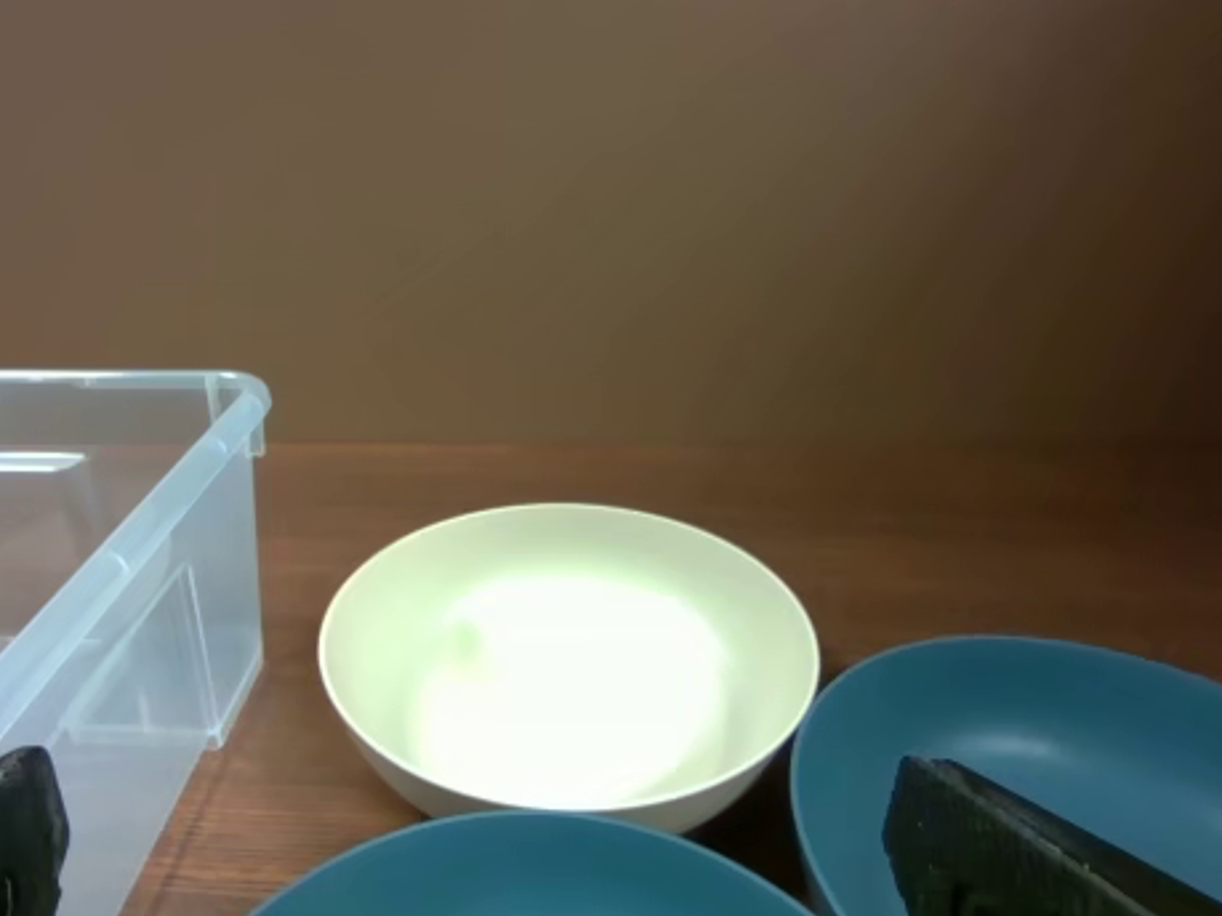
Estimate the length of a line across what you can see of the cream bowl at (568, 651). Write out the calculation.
Actual span ≈ 19.5 cm
Opposite edges: (319, 649), (816, 678)
Span in pixels = √((816 − 319)² + (678 − 649)²) = 498 px
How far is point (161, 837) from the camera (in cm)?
32.3
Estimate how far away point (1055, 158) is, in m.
0.526
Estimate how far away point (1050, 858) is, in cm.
7.0
